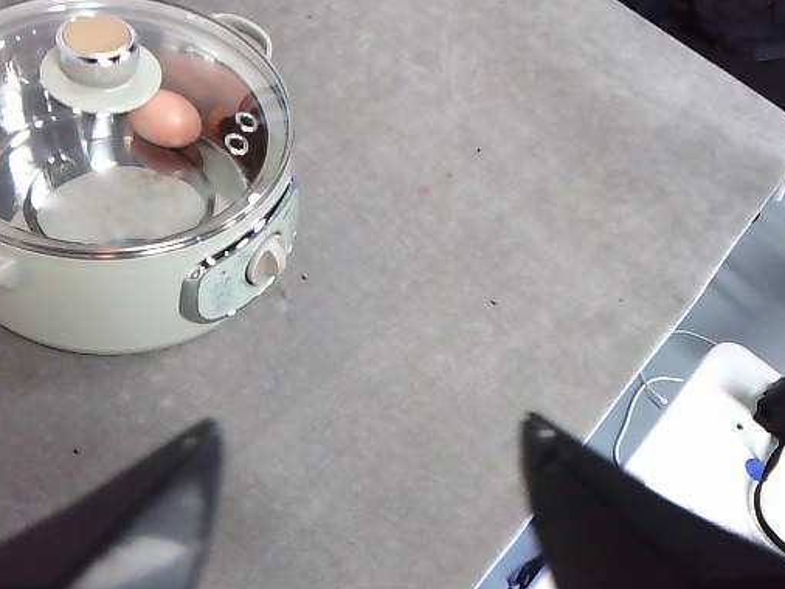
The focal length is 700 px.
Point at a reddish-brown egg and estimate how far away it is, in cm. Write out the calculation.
Pixel: (165, 118)
Edges: (145, 140), (193, 104)
Size in pixels = sqrt((193 - 145)^2 + (140 - 104)^2) = 60 px
Actual size ≈ 4.6 cm
Depth = focal length * actual size / size in pixels = 700 * 4.6 / 60 = 53.7 cm
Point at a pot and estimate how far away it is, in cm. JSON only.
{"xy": [95, 287], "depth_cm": 41.9}
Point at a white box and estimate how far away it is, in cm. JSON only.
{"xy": [753, 451], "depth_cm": 57.8}
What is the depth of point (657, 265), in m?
0.665
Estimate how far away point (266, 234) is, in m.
0.463
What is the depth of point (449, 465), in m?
0.516
